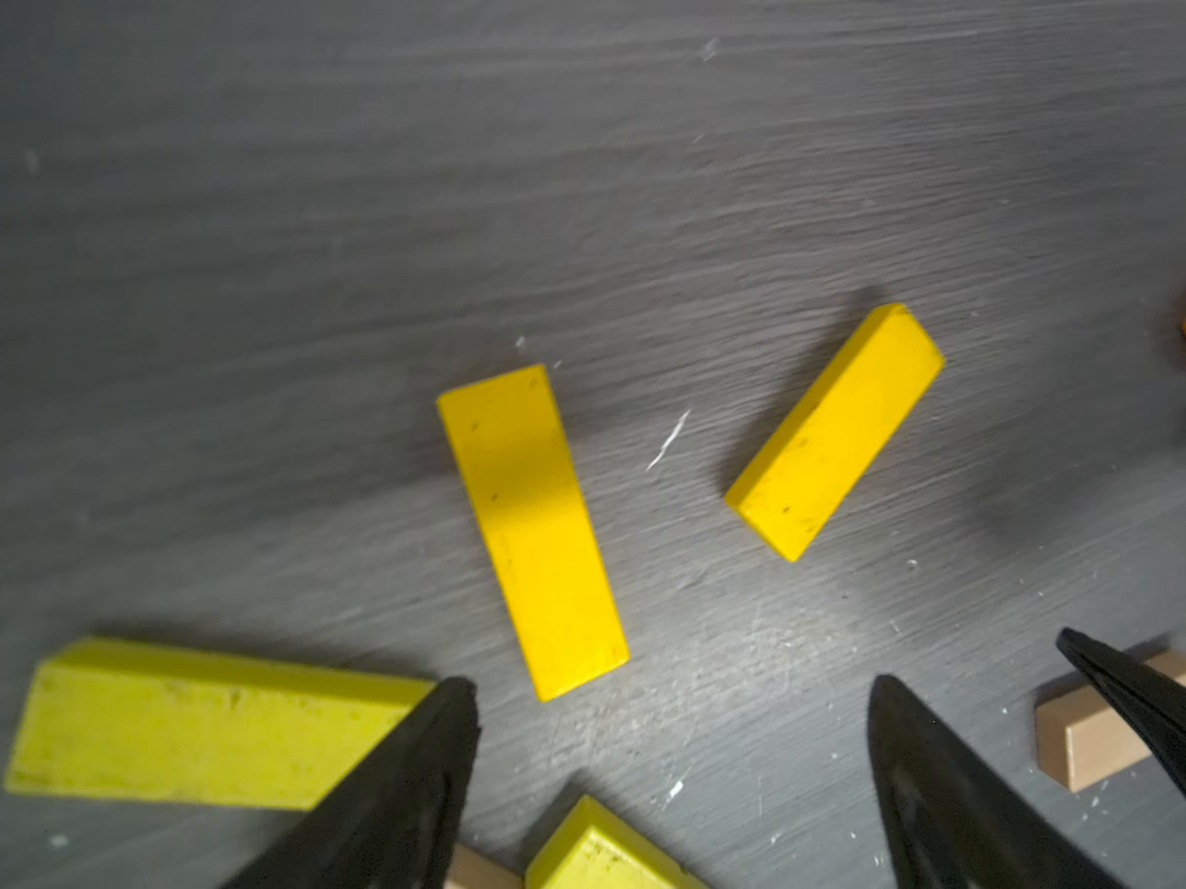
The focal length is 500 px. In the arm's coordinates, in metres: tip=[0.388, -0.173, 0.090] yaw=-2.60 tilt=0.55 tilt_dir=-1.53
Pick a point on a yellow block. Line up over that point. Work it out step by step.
Yellow block: pixel (531, 530)
Where the gripper would land: (603, 606)
Error right in the picture ≈ -0.022 m
Error up in the picture ≈ 0.022 m
Picture right, in the arm's axes = (cos(yaw), sin(yaw)) = (cos(-2.60), sin(-2.60)) = (-0.857, -0.516)
Picture up, in the arm's axes = (-sin(yaw), cos(yaw)) = (0.516, -0.857)
Move = error right × picture right + error up × picture up = -0.022 × (-0.857, -0.516) + 0.022 × (0.516, -0.857) = (0.030, -0.008) m
New position = tip + move = (0.388, -0.173) + (0.030, -0.008) = (0.418, -0.181) m
Length of the move = √(0.030² + (-0.008)²) = 0.031 m
Lined up before moving (within 0.02 m)? 0.031 ≥ 0.02, so no
